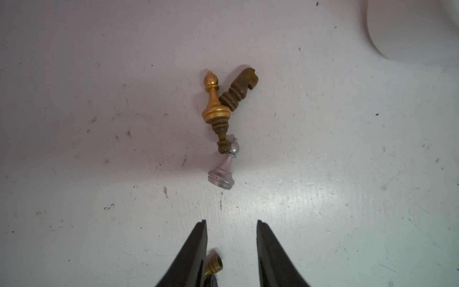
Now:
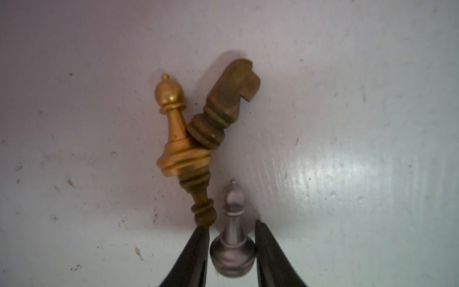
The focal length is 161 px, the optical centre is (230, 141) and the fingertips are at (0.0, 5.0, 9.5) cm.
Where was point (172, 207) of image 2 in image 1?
[197, 154]
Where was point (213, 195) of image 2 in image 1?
[228, 139]
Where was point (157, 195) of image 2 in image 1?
[189, 144]
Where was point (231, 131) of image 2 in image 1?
[241, 104]
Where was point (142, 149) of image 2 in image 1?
[186, 114]
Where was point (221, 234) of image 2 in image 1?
[219, 164]
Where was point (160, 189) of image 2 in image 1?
[191, 140]
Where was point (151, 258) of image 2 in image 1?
[174, 196]
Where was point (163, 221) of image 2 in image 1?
[189, 164]
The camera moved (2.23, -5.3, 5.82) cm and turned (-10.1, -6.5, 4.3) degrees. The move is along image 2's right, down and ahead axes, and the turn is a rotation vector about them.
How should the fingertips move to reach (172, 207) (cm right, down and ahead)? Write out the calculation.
In image 1: (197, 154)
Lens distortion: small
Corrected for the turn = (197, 154) rotated by (10.1, 6.5, -4.3) degrees = (216, 127)
Shift in y = 127 - 207 = -80 px
Pixels from centre = 127 - 141 = -14 px
Depth = (focal length * move down - pixels from centre * move ahead) / shift = (161 * (-5.3) - (-14) * 5.82) / (-80) = (-853.3 - (-81.48)) / (-80) = -771.82 / (-80) = 9.6 cm
Right of the camera ≈ -3.5 cm
Down from the camera ≈ 3.8 cm
From the fingertips = (right, down, depth) - fingertips = (-3.5, 3.8, 9.6) - (0.0, 5.0, 9.5) = (-3.5, -1.2, 0.1) cm
Between the fingers? maybe
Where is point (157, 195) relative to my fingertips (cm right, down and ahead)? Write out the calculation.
In image 1: (189, 144)
Lens distortion: small
Corrected for the turn = (189, 144) rotated by (10.1, 6.5, -4.3) degrees = (207, 118)
Shift in y = 118 - 195 = -77 px
Pixels from centre = 118 - 141 = -23 px
Depth = (focal length * move down - pixels from centre * move ahead) / shift = (161 * (-5.3) - (-23) * 5.82) / (-77) = (-853.3 - (-133.86)) / (-77) = -719.44 / (-77) = 9.3 cm
Right of the camera ≈ -4.2 cm
Down from the camera ≈ 2.9 cm
From the fingertips = (right, down, depth) - fingertips = (-4.2, 2.9, 9.3) - (0.0, 5.0, 9.5) = (-4.2, -2.1, -0.2) cm
Between the fingers? no
